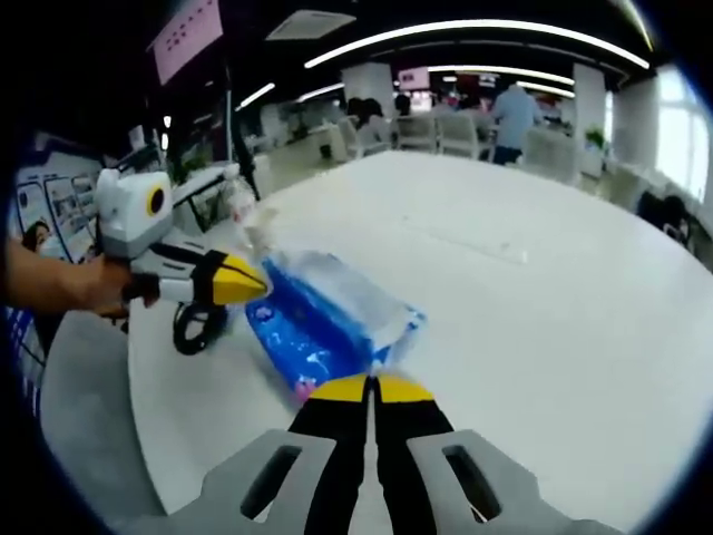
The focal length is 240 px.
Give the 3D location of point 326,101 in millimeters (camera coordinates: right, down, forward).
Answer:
(-877, -3739, 4184)

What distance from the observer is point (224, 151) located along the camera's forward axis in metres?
0.57

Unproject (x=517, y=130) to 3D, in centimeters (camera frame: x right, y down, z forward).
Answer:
(148.8, -138.4, 166.7)

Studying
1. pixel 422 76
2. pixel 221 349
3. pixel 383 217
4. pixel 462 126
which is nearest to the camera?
pixel 221 349

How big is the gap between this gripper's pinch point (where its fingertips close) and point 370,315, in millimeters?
37

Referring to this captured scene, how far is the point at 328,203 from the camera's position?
580 mm

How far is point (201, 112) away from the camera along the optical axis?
10.540 feet

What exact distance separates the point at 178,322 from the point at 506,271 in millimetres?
517

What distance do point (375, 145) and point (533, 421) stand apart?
8.635 feet

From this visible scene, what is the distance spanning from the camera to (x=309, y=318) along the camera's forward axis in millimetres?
166

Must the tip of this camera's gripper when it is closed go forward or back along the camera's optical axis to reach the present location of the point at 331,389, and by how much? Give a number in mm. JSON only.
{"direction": "back", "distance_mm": 38}

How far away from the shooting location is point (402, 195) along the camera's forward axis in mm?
553

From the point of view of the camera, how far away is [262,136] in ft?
13.74

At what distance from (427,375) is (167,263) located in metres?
0.26

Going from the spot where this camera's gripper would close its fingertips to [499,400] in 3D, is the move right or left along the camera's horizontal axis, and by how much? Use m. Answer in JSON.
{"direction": "right", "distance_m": 0.111}

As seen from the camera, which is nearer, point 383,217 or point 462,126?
point 383,217

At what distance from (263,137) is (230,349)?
5394 millimetres

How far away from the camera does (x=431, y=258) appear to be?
1.139ft

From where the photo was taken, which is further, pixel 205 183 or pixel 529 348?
pixel 205 183

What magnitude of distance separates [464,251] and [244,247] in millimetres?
434

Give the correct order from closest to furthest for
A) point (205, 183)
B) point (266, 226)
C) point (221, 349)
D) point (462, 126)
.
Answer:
point (221, 349) < point (266, 226) < point (205, 183) < point (462, 126)

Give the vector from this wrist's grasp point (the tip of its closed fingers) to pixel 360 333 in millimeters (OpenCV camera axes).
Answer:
(-15, -16, 16)

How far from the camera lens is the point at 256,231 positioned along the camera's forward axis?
34.7 cm

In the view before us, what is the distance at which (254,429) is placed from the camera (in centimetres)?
17.4

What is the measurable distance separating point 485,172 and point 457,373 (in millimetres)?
706

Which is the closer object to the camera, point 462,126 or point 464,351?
point 464,351

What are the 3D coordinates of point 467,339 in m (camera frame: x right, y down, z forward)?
(0.108, 0.073, 0.230)
